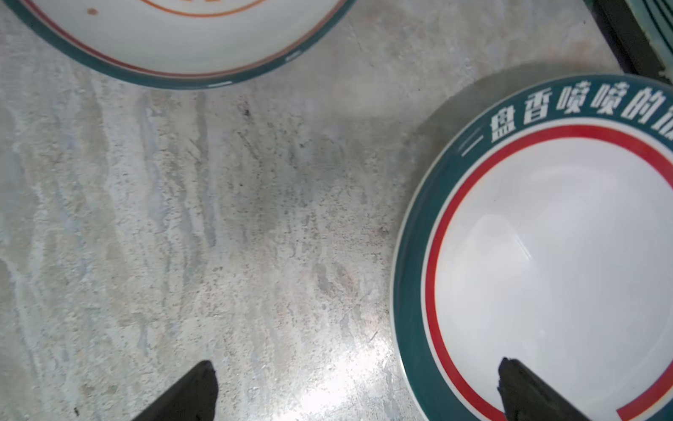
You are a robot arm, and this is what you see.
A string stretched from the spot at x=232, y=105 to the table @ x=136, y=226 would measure 8.1 centimeters.
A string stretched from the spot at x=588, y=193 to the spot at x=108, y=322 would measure 27.4 centimeters.
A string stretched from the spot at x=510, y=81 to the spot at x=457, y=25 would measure 4.1 centimeters.
